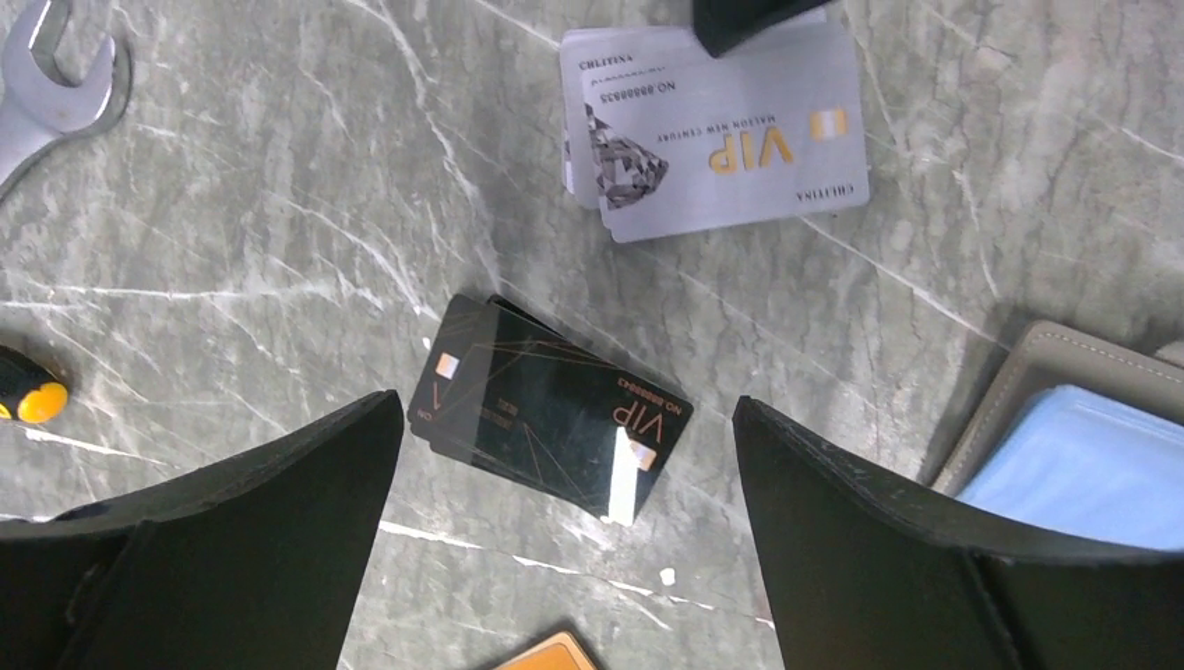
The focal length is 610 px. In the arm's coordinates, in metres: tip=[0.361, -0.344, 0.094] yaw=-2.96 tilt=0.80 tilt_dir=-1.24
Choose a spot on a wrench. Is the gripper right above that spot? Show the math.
Wrench: pixel (55, 112)
Spot straight below the gripper: (604, 366)
Offset right in the image ≈ -0.214 m
Offset up in the image ≈ 0.093 m
Image right, in the arm's axes = (cos(yaw), sin(yaw)) = (cos(-2.96), sin(-2.96)) = (-0.984, -0.181)
Image up, in the arm's axes = (-sin(yaw), cos(yaw)) = (0.181, -0.984)
Move = offset right × image right + offset up × image up = -0.214 × (-0.984, -0.181) + 0.093 × (0.181, -0.984) = (0.227, -0.053) m
Target = tip + move = (0.361, -0.344) + (0.227, -0.053) = (0.588, -0.397) m
Distance to move = √(0.227² + (-0.053)²) = 0.233 m
Lined up (within 0.02 m)? 0.233 ≥ 0.02, so no
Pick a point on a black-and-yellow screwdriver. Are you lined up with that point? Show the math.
Black-and-yellow screwdriver: pixel (35, 394)
Spot straight below the gripper: (604, 366)
Offset right in the image ≈ -0.228 m
Offset up in the image ≈ -0.017 m
Image right, in the arm's axes = (cos(yaw), sin(yaw)) = (cos(-2.96), sin(-2.96)) = (-0.984, -0.181)
Image up, in the arm's axes = (-sin(yaw), cos(yaw)) = (0.181, -0.984)
Move = offset right × image right + offset up × image up = -0.228 × (-0.984, -0.181) + (-0.017) × (0.181, -0.984) = (0.221, 0.058) m
Target = tip + move = (0.361, -0.344) + (0.221, 0.058) = (0.582, -0.286) m
Distance to move = √(0.221² + 0.058²) = 0.228 m
Lined up (within 0.02 m)? 0.228 ≥ 0.02, so no
